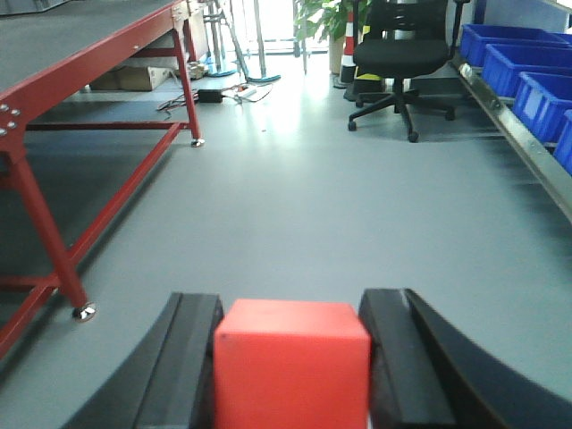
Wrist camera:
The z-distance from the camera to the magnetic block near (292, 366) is 9 cm.
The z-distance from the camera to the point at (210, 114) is 297 cm.
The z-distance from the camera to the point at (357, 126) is 264 cm.
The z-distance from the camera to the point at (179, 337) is 9 cm.
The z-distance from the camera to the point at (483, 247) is 166 cm.
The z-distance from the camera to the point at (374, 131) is 255 cm.
